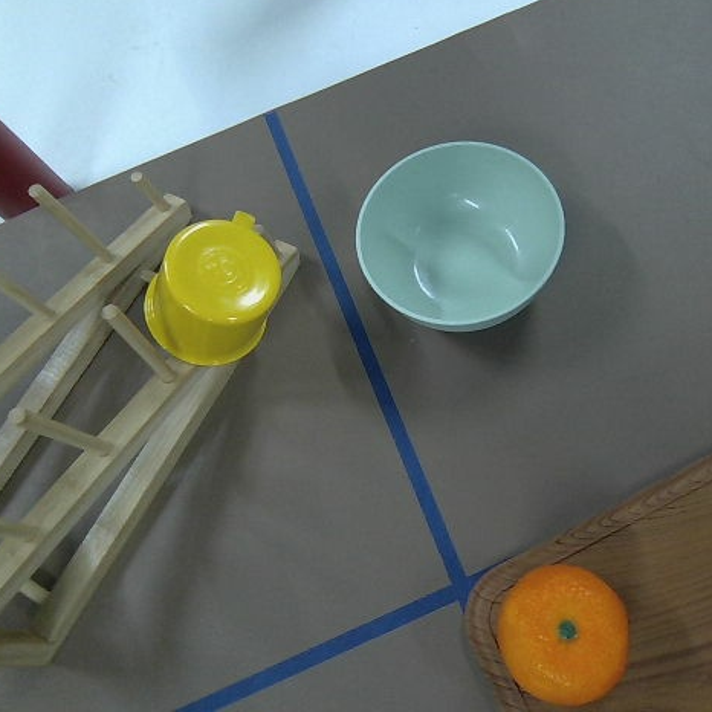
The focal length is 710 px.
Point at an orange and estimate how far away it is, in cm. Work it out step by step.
Location: (561, 631)
Opposite edges: (497, 634), (627, 634)
Size in the image = 627 − 497 = 130 px
Actual size ≈ 6.6 cm
Distance = focal length × actual size / size in the image = 710 × 6.6 / 130 = 36.0 cm
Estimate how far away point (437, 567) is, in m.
0.440
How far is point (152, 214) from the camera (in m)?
0.523
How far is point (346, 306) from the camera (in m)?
0.512
